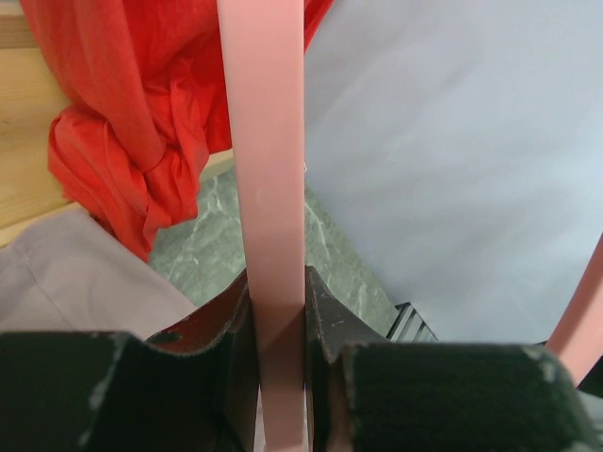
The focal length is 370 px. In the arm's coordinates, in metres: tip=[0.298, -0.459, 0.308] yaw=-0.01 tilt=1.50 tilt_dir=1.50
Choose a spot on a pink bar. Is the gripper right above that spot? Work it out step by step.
Pink bar: pixel (262, 32)
Spot straight below the gripper: (101, 382)
Error right in the picture ~ -0.059 m (as if seen from straight overhead; perspective puts the point's pixel right of the landing spot)
Error up in the picture ~ 0.006 m
Picture right, in the arm's axes = (cos(yaw), sin(yaw)) = (cos(-0.01), sin(-0.01)) = (1.000, -0.010)
Picture up, in the arm's axes = (-sin(yaw), cos(yaw)) = (0.010, 1.000)
Move = error right * picture right + error up * picture up = -0.059 * (1.000, -0.010) + 0.006 * (0.010, 1.000) = (-0.059, 0.007) m
Target = tip + move = (0.298, -0.459) + (-0.059, 0.007) = (0.239, -0.452) m
Length of the move = sqrt((-0.059)**2 + 0.007**2) = 0.059 m
Lined up (within 0.02 m)? 0.059 >= 0.02, so no
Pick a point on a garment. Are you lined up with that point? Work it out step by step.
Garment: pixel (118, 72)
Spot straight below the gripper: (101, 382)
Error right in the picture ~ -0.088 m (as if seen from straight overhead; perspective puts the point's pixel right of the landing spot)
Error up in the picture ~ 0.175 m
Picture right, in the arm's axes = (cos(yaw), sin(yaw)) = (cos(-0.01), sin(-0.01)) = (1.000, -0.010)
Picture up, in the arm's axes = (-sin(yaw), cos(yaw)) = (0.010, 1.000)
Move = error right * picture right + error up * picture up = -0.088 * (1.000, -0.010) + 0.175 * (0.010, 1.000) = (-0.086, 0.176) m
Target = tip + move = (0.298, -0.459) + (-0.086, 0.176) = (0.212, -0.283) m
Length of the move = sqrt((-0.086)**2 + 0.176**2) = 0.196 m
Lined up (within 0.02 m)? 0.196 >= 0.02, so no
